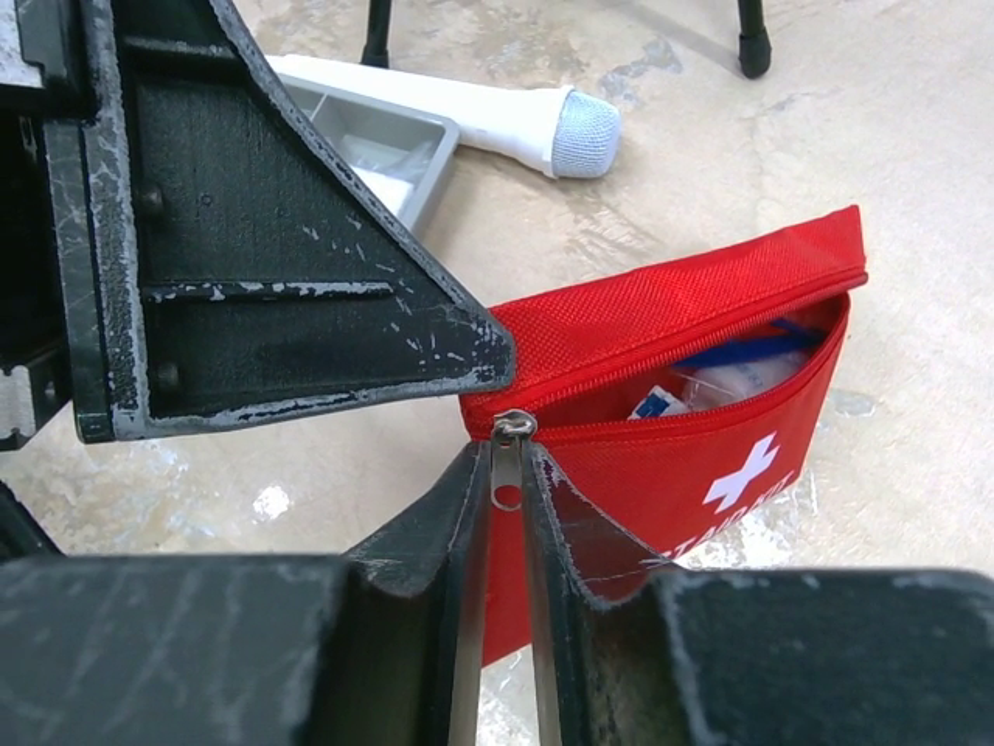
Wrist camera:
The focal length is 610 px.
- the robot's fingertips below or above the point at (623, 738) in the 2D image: above
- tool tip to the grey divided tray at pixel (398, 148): 27.8 centimeters
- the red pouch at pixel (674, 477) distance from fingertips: 6.0 centimeters
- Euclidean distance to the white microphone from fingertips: 23.4 centimeters
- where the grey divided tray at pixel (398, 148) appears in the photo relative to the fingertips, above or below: above
